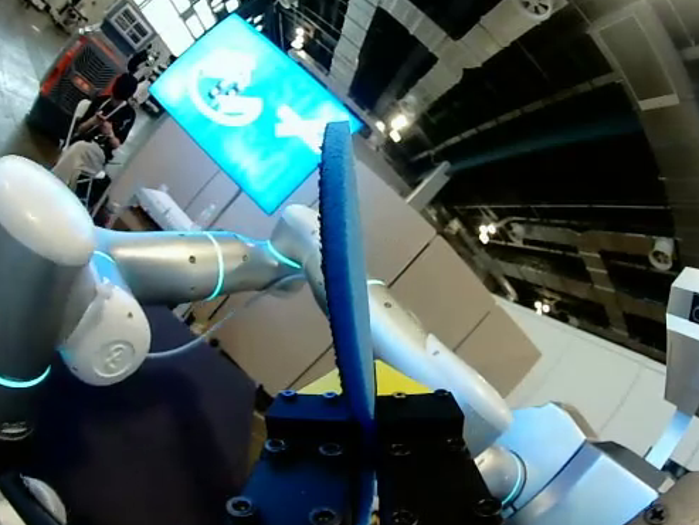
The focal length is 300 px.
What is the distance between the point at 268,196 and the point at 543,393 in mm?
2573

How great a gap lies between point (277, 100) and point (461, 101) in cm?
500.0

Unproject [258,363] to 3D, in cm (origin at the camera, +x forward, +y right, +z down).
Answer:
(216.5, -70.9, 78.8)

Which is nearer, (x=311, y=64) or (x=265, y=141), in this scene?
(x=265, y=141)

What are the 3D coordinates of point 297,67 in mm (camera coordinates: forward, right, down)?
(1265, -281, -974)

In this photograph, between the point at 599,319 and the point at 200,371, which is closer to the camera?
the point at 200,371

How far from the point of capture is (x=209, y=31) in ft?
3.688

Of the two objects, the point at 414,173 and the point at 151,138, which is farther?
the point at 414,173

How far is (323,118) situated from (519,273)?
22.675 feet

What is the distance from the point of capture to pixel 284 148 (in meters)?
1.358

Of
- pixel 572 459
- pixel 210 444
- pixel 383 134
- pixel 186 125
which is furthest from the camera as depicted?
pixel 383 134

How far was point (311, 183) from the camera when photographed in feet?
6.898

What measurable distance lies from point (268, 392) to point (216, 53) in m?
2.345

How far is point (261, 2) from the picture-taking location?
5.161 m

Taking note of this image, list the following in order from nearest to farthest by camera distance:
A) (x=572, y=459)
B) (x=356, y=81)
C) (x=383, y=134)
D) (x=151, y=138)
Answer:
1. (x=572, y=459)
2. (x=151, y=138)
3. (x=356, y=81)
4. (x=383, y=134)

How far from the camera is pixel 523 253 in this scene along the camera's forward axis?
6537 millimetres

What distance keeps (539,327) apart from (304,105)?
3.102 metres

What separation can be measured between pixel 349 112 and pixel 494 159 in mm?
4822

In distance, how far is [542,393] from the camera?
200.4cm

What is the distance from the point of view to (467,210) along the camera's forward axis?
714.8cm

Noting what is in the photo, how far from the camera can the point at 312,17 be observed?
5.301 m

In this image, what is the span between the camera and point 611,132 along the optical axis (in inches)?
105.33

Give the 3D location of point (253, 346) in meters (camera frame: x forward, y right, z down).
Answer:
(2.154, -0.741, 0.648)
